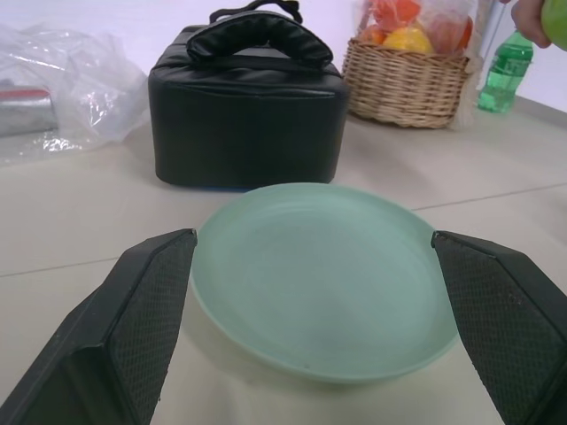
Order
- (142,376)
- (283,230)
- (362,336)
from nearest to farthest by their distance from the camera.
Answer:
(142,376) < (362,336) < (283,230)

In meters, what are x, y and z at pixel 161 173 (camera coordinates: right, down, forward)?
(-0.119, -0.038, 0.339)

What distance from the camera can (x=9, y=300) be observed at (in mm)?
217

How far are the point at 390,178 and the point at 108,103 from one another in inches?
12.34

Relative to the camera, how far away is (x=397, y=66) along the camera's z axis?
47.9 cm

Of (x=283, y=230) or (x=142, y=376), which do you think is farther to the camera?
(x=283, y=230)

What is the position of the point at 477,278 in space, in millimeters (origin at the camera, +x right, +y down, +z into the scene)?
(45, 15, 80)

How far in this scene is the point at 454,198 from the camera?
0.37 metres

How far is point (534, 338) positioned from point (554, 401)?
0.01 m

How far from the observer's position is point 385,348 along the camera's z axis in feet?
0.66

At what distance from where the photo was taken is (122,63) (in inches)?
15.11

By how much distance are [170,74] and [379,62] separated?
31.1 centimetres

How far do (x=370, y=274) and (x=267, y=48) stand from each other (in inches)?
9.79

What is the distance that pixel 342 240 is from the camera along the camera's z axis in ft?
0.95

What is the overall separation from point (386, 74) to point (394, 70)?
0.039 ft

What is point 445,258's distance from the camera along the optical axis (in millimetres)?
95

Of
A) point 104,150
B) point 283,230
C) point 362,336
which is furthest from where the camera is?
point 104,150

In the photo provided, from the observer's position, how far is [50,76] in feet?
1.19

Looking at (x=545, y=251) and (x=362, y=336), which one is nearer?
(x=362, y=336)

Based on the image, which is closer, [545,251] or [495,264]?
[495,264]

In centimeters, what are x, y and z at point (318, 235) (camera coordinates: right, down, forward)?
(2.8, 1.9, 29.2)

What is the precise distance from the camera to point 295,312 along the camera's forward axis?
0.22m

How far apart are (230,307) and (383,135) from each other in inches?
14.66
